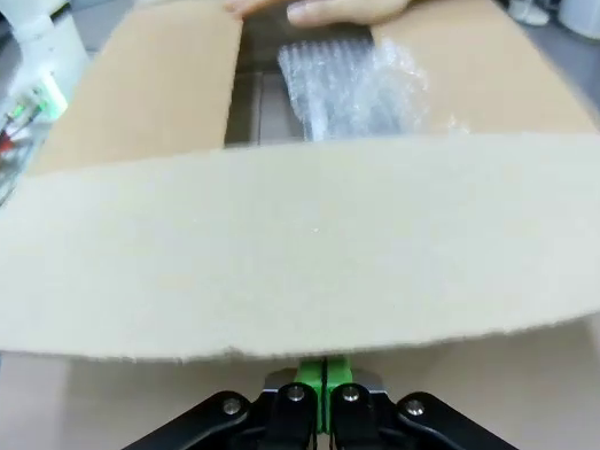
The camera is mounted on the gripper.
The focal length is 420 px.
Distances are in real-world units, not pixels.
* **range pixel (457, 308) to pixel (547, 352):** 172 mm
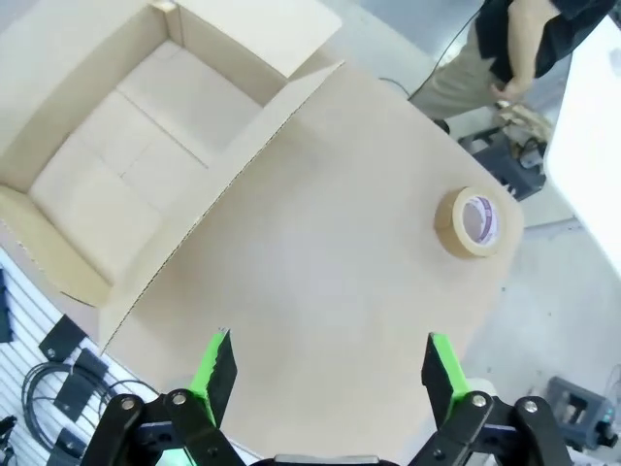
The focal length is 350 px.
* **range the tape roll located at (475, 221) to pixel (23, 96):** 692 mm
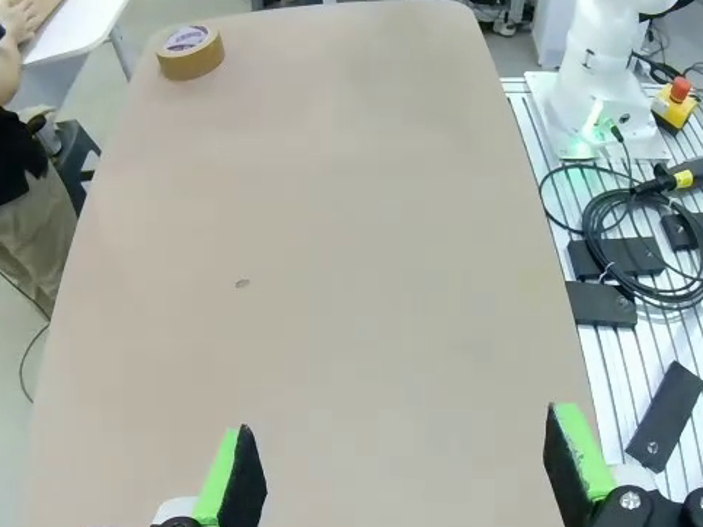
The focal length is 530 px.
* **range pixel (255, 331) to pixel (274, 159):** 249 mm
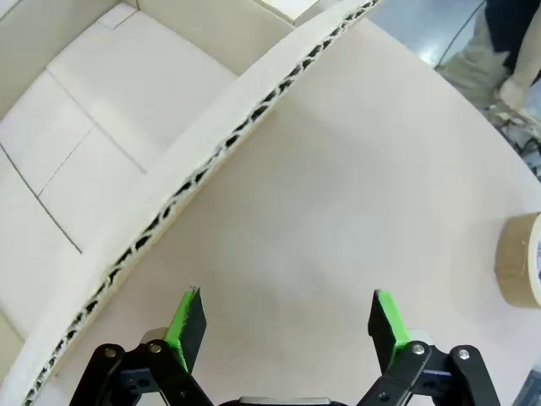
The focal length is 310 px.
* **range the tan tape roll located at (520, 257) to pixel (473, 111):** 182 mm
